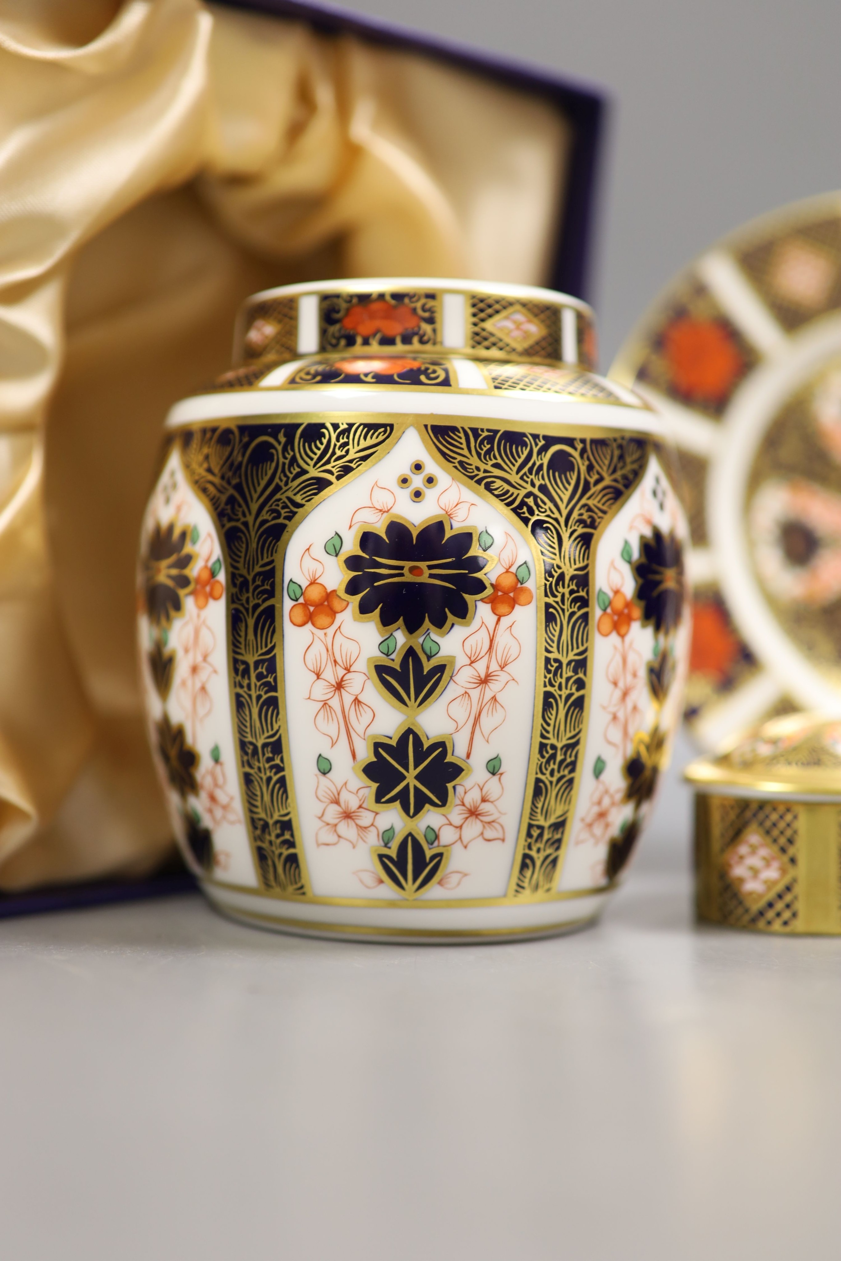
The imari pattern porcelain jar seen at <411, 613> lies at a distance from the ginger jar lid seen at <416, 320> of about 5.5 cm.
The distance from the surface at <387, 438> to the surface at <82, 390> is 9.3 cm.
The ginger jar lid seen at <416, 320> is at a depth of 34.6 cm.
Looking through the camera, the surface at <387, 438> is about 32.4 cm away.
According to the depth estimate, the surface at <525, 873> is 33.7 cm from the camera.
